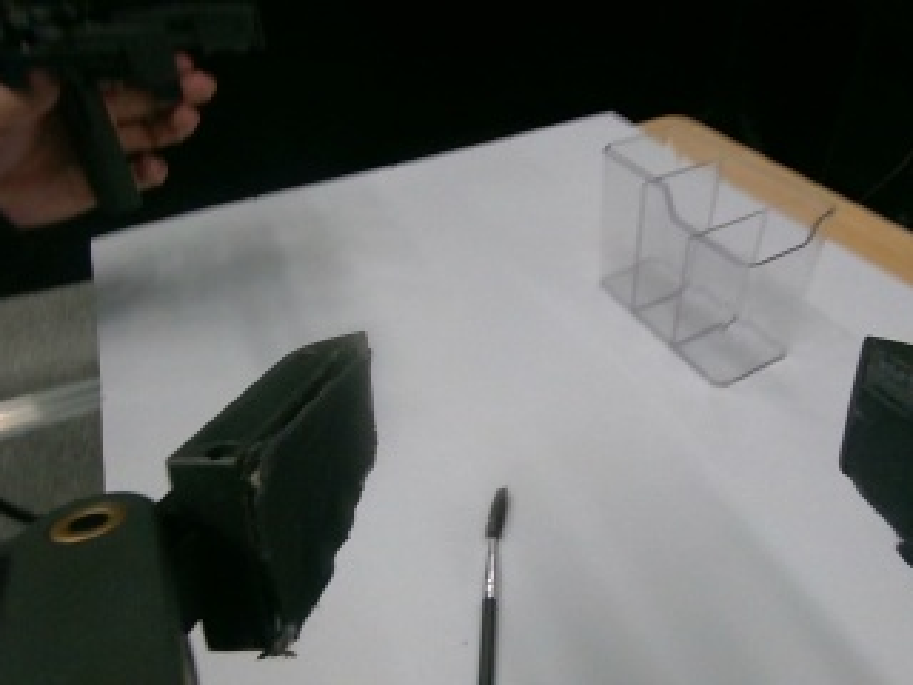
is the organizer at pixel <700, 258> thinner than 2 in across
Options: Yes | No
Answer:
No
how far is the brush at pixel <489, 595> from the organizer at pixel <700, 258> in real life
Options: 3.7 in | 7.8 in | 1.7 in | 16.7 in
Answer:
7.8 in
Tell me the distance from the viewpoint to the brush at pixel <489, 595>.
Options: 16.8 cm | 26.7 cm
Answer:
26.7 cm
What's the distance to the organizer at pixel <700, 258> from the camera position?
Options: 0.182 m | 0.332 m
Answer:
0.332 m
